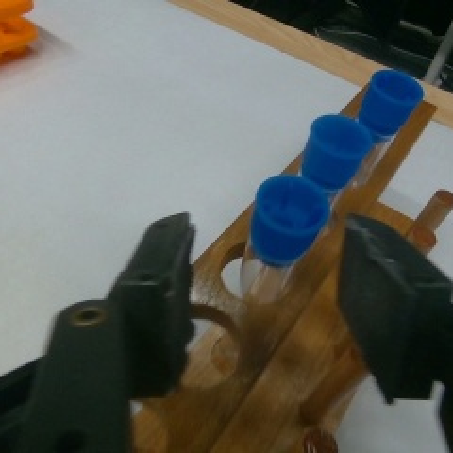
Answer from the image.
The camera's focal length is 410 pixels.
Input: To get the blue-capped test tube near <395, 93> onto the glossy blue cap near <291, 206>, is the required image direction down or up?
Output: down
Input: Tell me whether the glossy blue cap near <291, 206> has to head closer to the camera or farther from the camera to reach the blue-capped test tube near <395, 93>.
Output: farther
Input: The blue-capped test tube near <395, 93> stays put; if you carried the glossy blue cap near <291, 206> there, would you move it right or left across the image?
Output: right
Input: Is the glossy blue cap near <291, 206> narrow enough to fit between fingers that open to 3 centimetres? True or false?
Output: true
